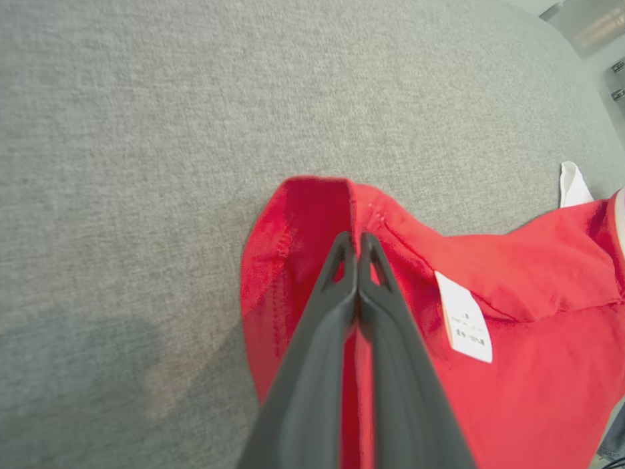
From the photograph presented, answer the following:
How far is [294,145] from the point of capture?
147 mm

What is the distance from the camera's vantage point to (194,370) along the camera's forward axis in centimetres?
11.1

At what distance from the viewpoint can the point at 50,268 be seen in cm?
10.0

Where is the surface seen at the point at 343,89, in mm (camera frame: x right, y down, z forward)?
(16, -76, 169)

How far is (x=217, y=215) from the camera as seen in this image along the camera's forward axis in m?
0.125

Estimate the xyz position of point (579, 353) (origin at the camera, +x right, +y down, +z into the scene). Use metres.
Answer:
(0.174, 0.078, 0.195)

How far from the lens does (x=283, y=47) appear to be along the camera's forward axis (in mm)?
160

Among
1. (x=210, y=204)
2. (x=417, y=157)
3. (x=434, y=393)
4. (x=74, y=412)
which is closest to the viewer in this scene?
(x=434, y=393)

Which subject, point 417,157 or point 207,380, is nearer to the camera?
point 207,380

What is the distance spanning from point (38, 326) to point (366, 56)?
0.192m

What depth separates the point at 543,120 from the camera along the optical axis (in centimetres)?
28.1

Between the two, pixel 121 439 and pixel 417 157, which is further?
pixel 417 157

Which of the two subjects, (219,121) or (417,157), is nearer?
(219,121)

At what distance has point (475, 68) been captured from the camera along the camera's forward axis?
244mm

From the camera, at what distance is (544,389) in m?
0.174

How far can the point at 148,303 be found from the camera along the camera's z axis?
0.358ft

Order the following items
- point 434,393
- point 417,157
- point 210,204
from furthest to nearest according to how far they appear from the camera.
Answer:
point 417,157 → point 210,204 → point 434,393

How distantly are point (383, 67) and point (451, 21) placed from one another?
0.123 metres

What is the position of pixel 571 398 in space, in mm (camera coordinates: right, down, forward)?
(156, 100, 180)

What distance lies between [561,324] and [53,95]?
0.283 m

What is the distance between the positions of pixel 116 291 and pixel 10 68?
0.263ft

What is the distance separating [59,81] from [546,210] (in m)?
0.296

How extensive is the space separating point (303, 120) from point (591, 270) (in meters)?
0.221
